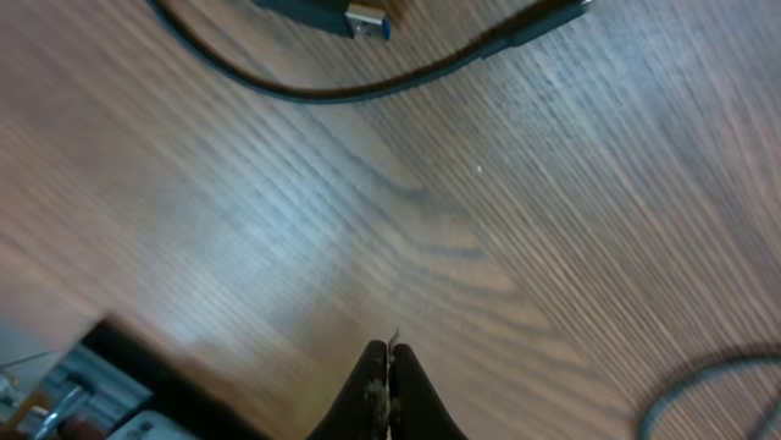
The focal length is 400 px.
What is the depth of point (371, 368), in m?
0.076
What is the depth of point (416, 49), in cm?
14.3
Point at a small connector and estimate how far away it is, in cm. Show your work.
Pixel: (367, 23)
Opposite edges: (346, 20), (388, 22)
Size in the image = √((388 - 346)² + (22 - 20)²) = 42 px
True size ≈ 1.4 cm
Distance from the camera = focal length · true size / size in the image = 400 · 1.4 / 42 = 13.3 cm
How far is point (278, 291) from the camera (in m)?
0.205
